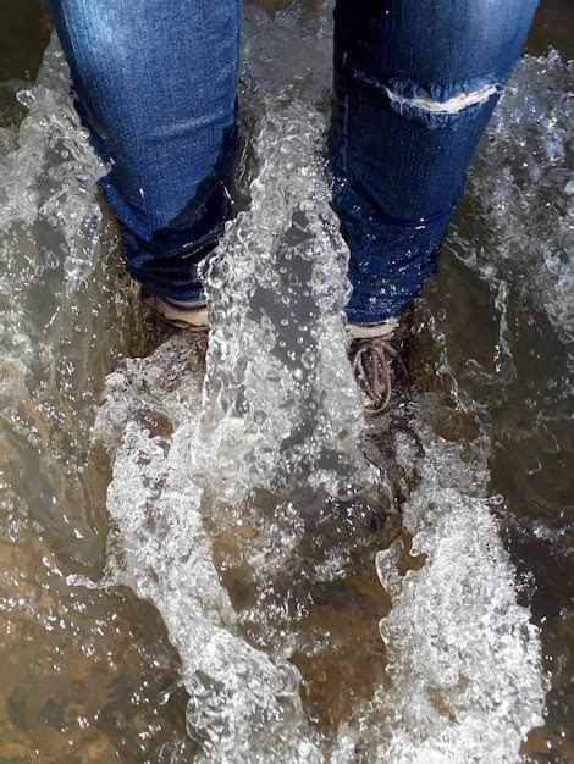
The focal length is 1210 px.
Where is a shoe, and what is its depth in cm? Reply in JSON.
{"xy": [380, 359], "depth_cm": 146.9}
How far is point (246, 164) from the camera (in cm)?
138.6
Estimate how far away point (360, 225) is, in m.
1.246
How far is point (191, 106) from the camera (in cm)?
114.1
